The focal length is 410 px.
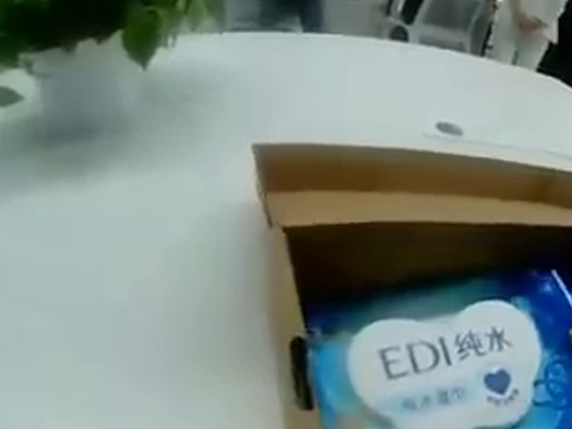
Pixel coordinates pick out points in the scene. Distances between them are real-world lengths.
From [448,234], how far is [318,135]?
0.949 feet

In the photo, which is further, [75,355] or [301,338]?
[75,355]

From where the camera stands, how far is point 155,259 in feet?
0.961

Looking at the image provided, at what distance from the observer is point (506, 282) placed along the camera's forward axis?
0.700ft

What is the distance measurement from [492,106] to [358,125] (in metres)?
0.324

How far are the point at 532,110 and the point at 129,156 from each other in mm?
711

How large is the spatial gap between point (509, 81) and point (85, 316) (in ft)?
3.211

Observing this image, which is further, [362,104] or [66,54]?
[362,104]

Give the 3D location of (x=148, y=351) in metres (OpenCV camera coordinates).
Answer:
(-0.086, 0.080, 0.228)

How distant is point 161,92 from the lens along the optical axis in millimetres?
588

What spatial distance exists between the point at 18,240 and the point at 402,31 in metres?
2.677

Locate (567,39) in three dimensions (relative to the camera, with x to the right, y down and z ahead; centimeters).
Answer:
(196.9, -144.9, 227.4)

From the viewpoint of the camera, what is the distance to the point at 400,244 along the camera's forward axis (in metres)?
0.201

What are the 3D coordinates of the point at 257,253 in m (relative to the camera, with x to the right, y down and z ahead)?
(-0.021, 0.029, 0.300)

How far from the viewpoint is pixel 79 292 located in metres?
0.266

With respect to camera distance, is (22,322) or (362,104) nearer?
(22,322)

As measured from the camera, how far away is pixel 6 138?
50.1 cm

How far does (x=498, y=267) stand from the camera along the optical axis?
0.217m

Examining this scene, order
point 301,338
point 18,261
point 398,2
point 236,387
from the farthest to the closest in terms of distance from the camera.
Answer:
point 398,2, point 18,261, point 236,387, point 301,338

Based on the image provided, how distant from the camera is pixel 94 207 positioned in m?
0.349

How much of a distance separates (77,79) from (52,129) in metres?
0.094

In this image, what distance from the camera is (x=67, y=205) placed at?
35.3 centimetres

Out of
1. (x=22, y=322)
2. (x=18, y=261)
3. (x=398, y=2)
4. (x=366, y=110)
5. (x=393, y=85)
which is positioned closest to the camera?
(x=22, y=322)
